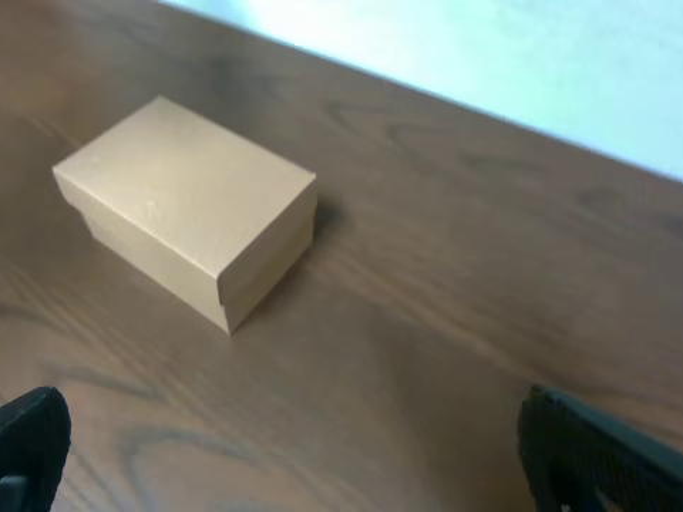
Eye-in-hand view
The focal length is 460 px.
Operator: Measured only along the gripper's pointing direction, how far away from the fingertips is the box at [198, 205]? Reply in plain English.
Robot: Looking down the gripper's axis, the fingertips are behind the box at [198, 205] by 11.5 inches.
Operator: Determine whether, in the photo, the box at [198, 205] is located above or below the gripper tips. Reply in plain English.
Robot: In the photo, the box at [198, 205] is above the gripper tips.
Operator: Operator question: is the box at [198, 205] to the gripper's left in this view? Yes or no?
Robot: yes
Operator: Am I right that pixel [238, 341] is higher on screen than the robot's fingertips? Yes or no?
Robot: Yes.
